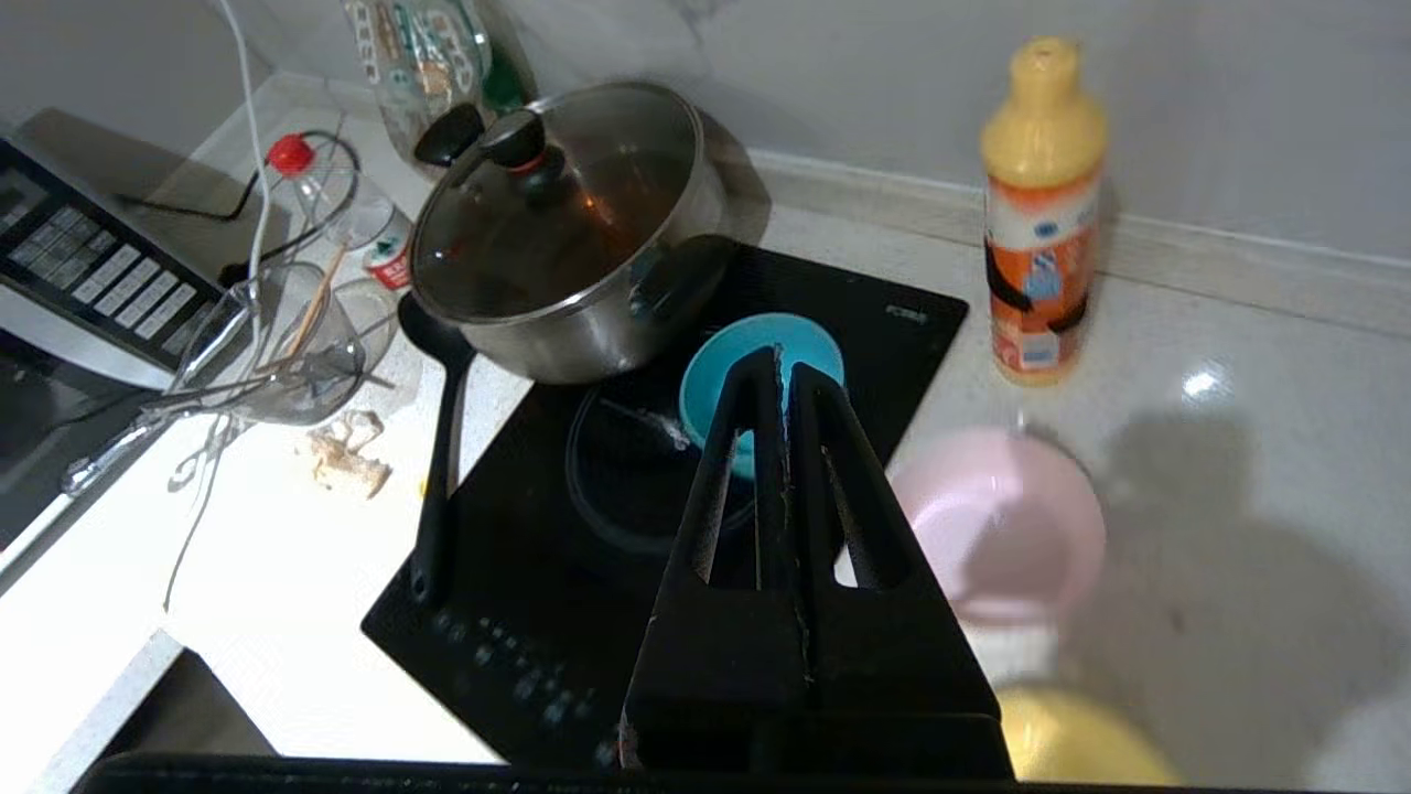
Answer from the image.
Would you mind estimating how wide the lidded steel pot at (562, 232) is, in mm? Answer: 239
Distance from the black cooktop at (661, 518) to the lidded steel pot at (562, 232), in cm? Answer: 24.4
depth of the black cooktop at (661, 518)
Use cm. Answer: 50.9
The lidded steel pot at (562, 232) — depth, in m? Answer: 0.574
